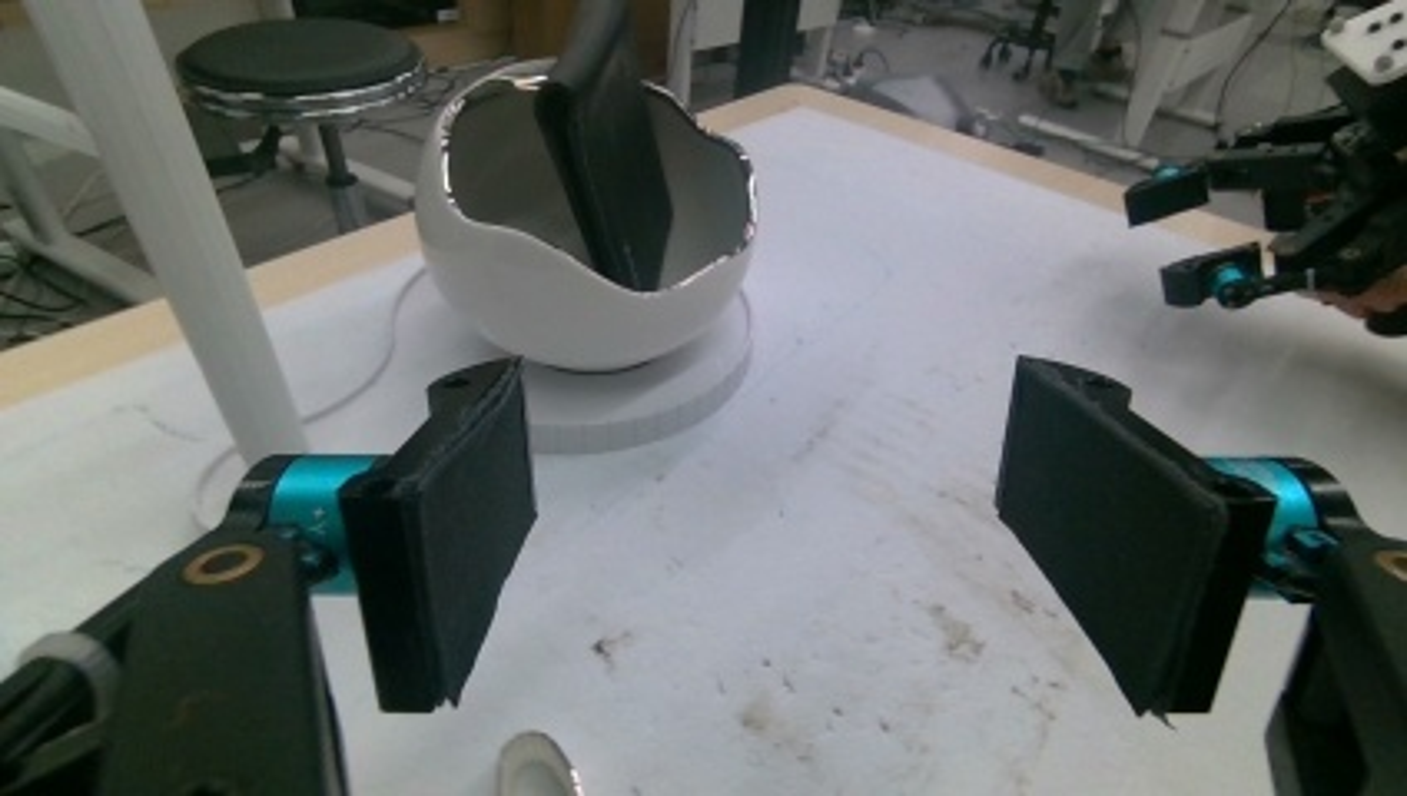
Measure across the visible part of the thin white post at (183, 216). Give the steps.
Physical span: about 2.0 cm
Edge pixels: (138, 238), (216, 202)
Span in the image = sqrt((216 - 138)^2 + (238 - 202)^2) = 86 px
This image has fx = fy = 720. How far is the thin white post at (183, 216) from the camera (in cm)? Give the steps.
Distance from the camera = focal length * physical span / span in the image = 720 * 2.0 / 86 = 16.7 cm
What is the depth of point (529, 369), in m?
0.303
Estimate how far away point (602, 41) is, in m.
0.244
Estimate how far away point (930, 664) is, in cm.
22.8
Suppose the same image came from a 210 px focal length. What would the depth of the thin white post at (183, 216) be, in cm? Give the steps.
Distance from the camera = focal length * physical span / span in the image = 210 * 2.0 / 86 = 4.9 cm
